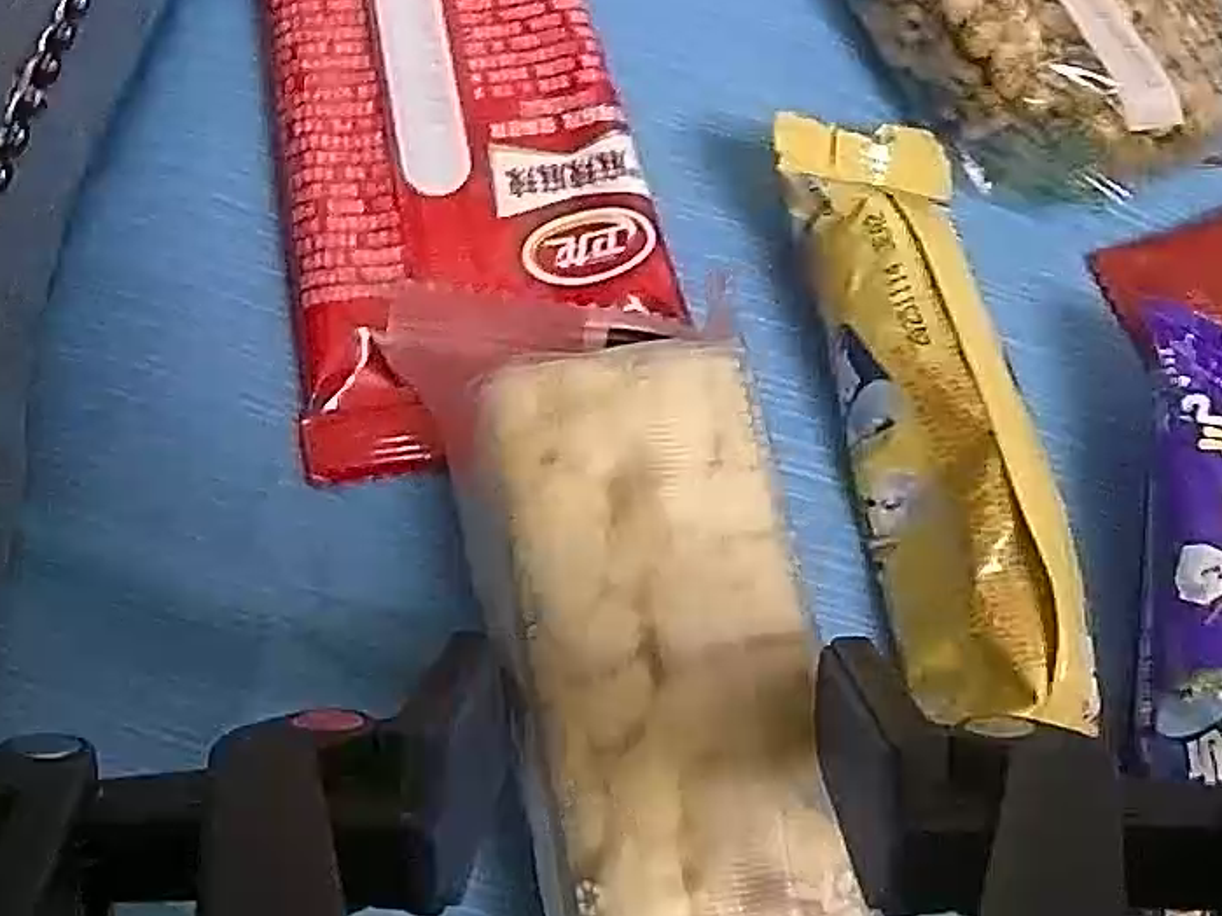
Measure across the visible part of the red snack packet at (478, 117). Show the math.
True size ≈ 5.7 cm
Edge pixels: (279, 140), (617, 101)
Size in the image = sqrt((617 - 279)^2 + (140 - 101)^2) = 340 px
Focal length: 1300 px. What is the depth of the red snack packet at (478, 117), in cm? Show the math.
Depth = focal length * true size / size in the image = 1300 * 5.7 / 340 = 21.8 cm
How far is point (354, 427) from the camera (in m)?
0.19
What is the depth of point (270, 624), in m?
0.18
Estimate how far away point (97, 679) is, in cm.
17.2
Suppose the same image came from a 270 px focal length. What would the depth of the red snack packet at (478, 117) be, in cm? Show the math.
Depth = focal length * true size / size in the image = 270 * 5.7 / 340 = 4.5 cm
